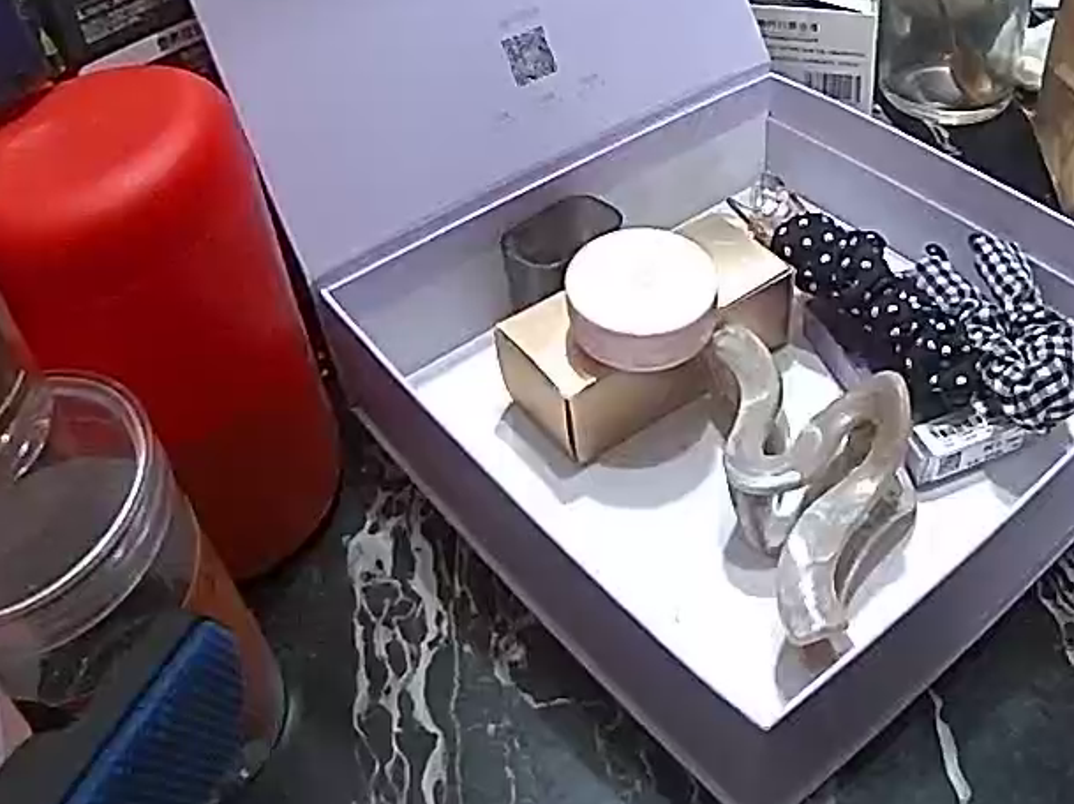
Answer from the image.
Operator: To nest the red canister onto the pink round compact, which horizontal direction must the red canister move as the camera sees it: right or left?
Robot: Right
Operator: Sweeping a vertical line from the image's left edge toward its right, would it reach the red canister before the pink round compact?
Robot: Yes
